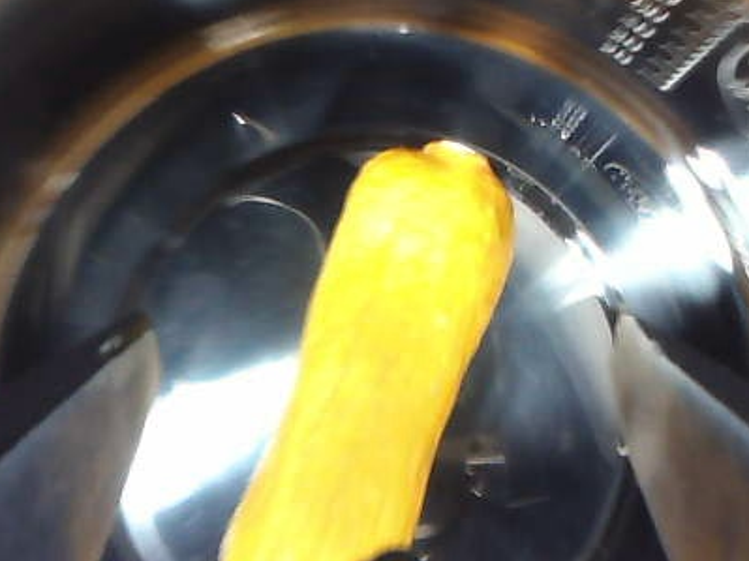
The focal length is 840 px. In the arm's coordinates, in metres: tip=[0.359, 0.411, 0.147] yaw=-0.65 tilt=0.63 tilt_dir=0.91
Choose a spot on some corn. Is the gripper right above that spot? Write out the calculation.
Corn: at (380, 372)
Going straight down, the gripper lands at: (381, 343)
Error right in the image ≈ 0.000 m
Error up in the image ≈ -0.005 m
Image right, in the arm's axes = (cos(yaw), sin(yaw)) = (cos(-0.65), sin(-0.65)) = (0.796, -0.605)
Image up, in the arm's axes = (-sin(yaw), cos(yaw)) = (0.605, 0.796)
Move = error right * image right + error up * image up = 0.000 * (0.796, -0.605) + (-0.005) * (0.605, 0.796) = (-0.003, -0.004) m
Target = tip + move = (0.359, 0.411) + (-0.003, -0.004) = (0.356, 0.407) m
Length of the move = sqrt((-0.003)^2 + (-0.004)^2) = 0.005 m
Lined up (within 0.02 m)? 0.005 < 0.02, so yes
